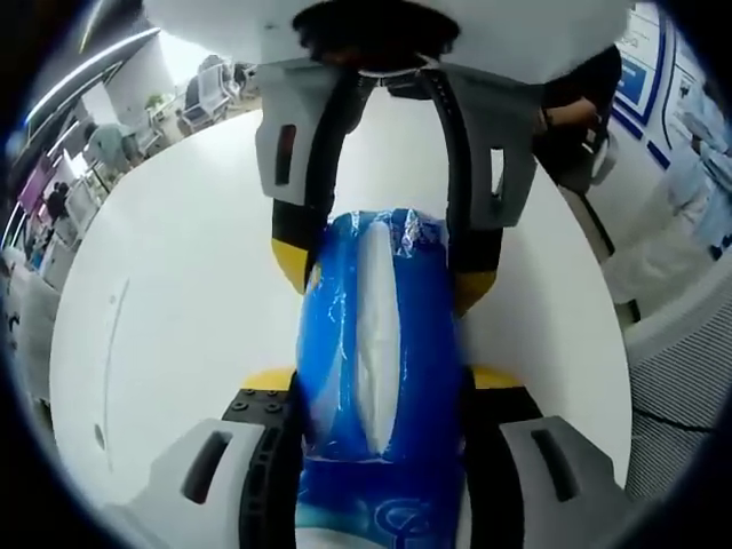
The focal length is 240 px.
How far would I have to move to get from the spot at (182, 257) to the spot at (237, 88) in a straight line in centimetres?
358.8
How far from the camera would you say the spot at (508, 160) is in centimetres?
6.9
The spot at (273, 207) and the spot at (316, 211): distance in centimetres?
2.0
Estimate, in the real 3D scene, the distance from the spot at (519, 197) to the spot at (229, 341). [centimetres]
20.3
